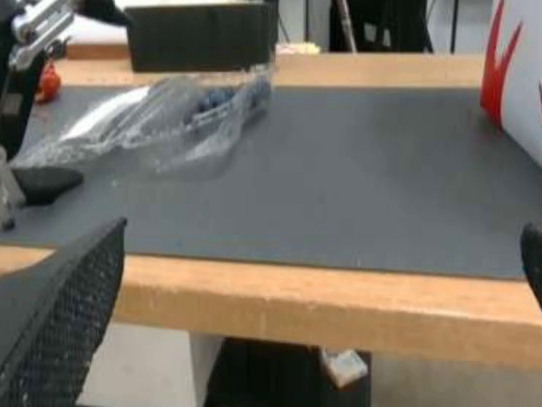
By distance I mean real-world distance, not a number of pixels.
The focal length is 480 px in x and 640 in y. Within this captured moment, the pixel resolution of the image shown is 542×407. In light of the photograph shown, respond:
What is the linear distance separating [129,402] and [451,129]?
1039mm

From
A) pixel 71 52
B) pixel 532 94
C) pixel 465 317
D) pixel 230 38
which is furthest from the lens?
pixel 71 52

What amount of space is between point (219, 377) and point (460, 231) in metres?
1.078

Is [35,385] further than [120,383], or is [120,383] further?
[120,383]

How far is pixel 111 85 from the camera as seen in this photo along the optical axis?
28.19 inches

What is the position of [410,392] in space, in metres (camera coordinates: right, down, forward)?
(0.397, 0.403, 1.333)

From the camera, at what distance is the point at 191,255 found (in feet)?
0.995

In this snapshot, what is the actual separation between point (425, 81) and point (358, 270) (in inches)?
17.87

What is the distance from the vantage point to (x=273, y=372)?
1312 millimetres

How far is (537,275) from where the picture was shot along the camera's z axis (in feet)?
0.379

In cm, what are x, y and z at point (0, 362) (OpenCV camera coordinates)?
(-4.0, 1.8, 7.1)

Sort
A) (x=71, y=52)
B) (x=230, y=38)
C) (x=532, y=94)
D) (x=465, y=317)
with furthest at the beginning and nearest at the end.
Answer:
(x=71, y=52) → (x=230, y=38) → (x=532, y=94) → (x=465, y=317)

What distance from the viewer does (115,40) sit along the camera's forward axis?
90.0cm

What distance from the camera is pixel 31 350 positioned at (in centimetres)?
7.6

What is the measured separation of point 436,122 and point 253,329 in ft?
1.061

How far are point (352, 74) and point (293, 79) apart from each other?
0.307 feet

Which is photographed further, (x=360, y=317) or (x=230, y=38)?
(x=230, y=38)

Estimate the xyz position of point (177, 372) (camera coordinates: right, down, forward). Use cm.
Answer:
(-23.2, 31.6, 118.7)

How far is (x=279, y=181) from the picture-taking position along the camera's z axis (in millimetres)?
392

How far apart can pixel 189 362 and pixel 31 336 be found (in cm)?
114.0

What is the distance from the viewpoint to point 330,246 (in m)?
0.307

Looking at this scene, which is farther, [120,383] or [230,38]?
[120,383]

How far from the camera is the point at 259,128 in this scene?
1.660 ft
